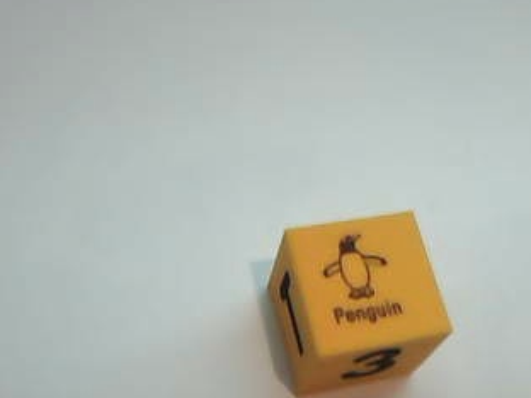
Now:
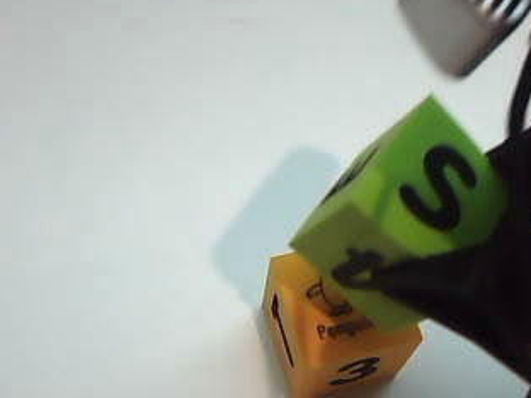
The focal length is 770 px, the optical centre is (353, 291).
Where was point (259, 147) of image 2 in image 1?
[273, 114]
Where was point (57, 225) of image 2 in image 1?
[46, 187]
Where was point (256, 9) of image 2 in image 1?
out of view
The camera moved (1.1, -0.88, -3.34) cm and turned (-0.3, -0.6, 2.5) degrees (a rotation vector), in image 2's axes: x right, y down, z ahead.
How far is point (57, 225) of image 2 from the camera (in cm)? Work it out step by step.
In image 1: (46, 187)
Lens distortion: small
Corrected for the turn = (46, 187) rotated by (0.3, 0.6, -2.5) degrees = (51, 197)
Disparity in y = 197 - 225 = -28 px
Pixels from centre = 197 - 291 = -94 px
Depth = (focal length * move down - pixels from centre * move ahead) / disparity = (770 * (-0.88) - (-94) * (-3.34)) / (-28) = (-677.6 - 313.96) / (-28) = -991.56 / (-28) = 35.4 cm
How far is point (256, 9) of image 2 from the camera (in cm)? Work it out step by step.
In image 1: out of view, so can't triangulate
Estimated depth ~ 42.9 cm
